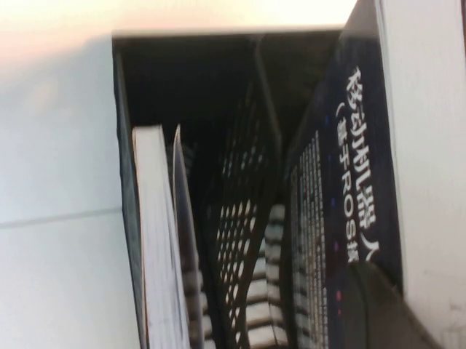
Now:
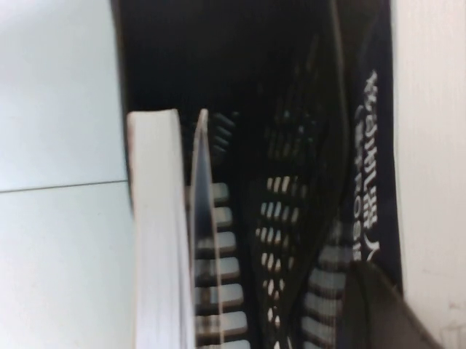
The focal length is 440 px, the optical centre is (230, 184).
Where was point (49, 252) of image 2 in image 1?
[29, 280]
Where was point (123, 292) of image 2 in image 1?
[98, 310]
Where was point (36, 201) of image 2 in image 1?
[16, 236]
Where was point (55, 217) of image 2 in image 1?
[34, 249]
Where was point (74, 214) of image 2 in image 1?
[51, 246]
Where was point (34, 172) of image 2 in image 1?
[13, 212]
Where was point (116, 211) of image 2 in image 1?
[88, 241]
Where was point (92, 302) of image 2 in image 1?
[71, 320]
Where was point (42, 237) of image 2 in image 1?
[23, 267]
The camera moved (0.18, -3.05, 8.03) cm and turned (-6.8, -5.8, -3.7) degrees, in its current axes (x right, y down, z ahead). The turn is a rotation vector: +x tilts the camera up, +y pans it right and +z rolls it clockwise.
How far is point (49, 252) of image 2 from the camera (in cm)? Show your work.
Match in image 1: (29, 280)
Lens distortion: small
Corrected for the turn = (29, 280) rotated by (6.8, 5.8, 3.7) degrees = (80, 213)
Shift in y = 213 - 252 = -39 px
Pixels from centre = 213 - 184 = 29 px
Depth = (focal length × move down - pixels from centre × move ahead) / shift = (440 × (-3.05) - 29 × 8.03) / (-39) = (-1342 - 232.87) / (-39) = -1574.87 / (-39) = 40.4 cm
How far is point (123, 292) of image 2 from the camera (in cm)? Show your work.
Match in image 1: (98, 310)
Lens distortion: small
Corrected for the turn = (98, 310) rotated by (6.8, 5.8, 3.7) degrees = (142, 246)
Shift in y = 246 - 292 = -46 px
Pixels from centre = 246 - 184 = 62 px
Depth = (focal length × move down - pixels from centre × move ahead) / shift = (440 × (-3.05) - 62 × 8.03) / (-46) = (-1342 - 497.86) / (-46) = -1839.86 / (-46) = 40.0 cm
